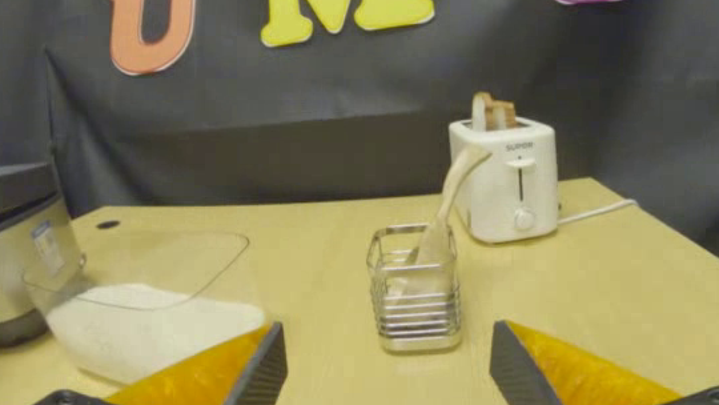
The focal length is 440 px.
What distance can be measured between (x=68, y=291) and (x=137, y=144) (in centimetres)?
61.4

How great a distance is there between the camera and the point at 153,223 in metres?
0.863

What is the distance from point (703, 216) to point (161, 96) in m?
1.196

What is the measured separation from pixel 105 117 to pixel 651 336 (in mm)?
1190

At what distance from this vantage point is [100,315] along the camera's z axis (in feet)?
0.971

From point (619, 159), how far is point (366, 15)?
1.915 ft

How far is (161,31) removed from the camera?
86.7 cm

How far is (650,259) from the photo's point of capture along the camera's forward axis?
43.9 cm

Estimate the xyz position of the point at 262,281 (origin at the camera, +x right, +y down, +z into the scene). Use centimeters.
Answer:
(-13.0, 12.4, 56.1)

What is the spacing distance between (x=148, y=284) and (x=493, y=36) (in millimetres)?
709

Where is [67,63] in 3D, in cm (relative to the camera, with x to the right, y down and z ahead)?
(-84.1, -40.1, 94.1)

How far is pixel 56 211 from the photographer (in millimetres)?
453

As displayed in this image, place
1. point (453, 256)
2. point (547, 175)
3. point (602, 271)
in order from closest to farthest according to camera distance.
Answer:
point (453, 256) → point (602, 271) → point (547, 175)

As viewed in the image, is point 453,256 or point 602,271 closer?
point 453,256

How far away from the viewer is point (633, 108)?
659 mm

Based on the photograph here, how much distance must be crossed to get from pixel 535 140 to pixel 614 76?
323mm

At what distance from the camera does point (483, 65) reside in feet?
2.298

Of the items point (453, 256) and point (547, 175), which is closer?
point (453, 256)

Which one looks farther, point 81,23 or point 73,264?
point 81,23

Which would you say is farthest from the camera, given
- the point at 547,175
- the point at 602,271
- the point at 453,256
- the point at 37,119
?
the point at 37,119

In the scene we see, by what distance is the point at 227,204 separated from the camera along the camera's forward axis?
0.966m

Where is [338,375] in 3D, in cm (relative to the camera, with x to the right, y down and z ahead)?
(-2.1, 17.8, 35.9)

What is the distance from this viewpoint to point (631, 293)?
38.5cm
